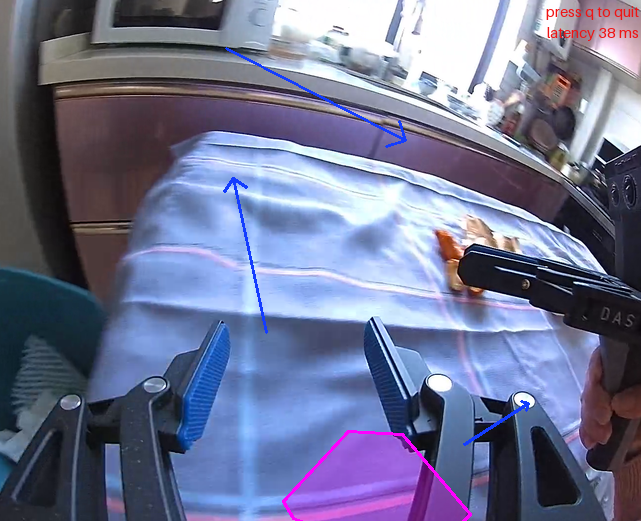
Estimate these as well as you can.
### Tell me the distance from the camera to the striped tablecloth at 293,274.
21.3 centimetres

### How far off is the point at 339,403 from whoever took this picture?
15.2 centimetres

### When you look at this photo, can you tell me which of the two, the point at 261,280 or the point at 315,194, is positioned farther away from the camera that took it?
The point at 315,194

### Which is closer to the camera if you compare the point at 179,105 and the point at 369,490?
The point at 369,490

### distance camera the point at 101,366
11.8 centimetres

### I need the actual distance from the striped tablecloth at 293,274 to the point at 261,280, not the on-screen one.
2.5 centimetres

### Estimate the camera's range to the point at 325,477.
11.8 centimetres

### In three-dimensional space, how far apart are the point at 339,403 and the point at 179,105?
54.4 centimetres

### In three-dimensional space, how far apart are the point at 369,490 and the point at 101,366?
14.9 centimetres

